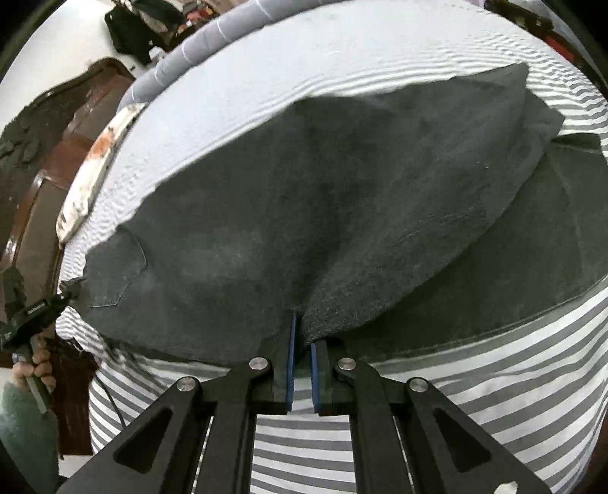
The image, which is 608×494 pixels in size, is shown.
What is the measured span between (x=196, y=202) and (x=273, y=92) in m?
0.191

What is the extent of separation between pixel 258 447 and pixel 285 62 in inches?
20.11

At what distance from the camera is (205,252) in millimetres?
203

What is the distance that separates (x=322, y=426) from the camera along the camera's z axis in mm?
126

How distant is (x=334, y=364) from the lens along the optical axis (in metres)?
0.081

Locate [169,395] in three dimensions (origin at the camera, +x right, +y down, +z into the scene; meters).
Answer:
(-0.045, 0.047, 0.060)

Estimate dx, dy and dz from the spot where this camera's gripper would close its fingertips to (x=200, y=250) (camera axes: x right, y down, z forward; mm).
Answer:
(-97, -43, 77)

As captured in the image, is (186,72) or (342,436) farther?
(186,72)

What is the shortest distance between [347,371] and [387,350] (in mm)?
77

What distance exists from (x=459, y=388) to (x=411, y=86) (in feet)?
0.910

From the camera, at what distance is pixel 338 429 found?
0.120 m

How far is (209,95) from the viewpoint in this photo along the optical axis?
374 millimetres

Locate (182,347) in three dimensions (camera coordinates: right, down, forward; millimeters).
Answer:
(-114, 87, 191)

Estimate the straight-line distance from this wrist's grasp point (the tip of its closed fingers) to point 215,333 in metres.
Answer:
0.092

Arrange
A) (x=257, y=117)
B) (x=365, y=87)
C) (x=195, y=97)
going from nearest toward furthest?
(x=365, y=87) → (x=257, y=117) → (x=195, y=97)

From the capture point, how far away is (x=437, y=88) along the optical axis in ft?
0.553

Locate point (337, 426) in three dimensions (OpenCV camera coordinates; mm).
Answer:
(23, 110, 122)

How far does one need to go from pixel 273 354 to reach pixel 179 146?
387 mm

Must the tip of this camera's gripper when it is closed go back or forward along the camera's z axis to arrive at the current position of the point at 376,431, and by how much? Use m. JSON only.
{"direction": "back", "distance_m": 0.081}

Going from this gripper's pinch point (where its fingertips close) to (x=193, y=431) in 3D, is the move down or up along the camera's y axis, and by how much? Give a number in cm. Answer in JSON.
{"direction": "down", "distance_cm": 1.8}

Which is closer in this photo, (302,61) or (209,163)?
(209,163)

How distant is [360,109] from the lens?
0.187 metres

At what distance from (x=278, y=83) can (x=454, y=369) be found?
0.389 metres

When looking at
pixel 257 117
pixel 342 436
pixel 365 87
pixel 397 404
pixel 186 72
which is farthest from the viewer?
pixel 186 72

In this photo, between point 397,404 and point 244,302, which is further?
point 244,302

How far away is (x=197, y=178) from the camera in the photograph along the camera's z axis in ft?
0.778

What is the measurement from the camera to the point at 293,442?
0.416 ft
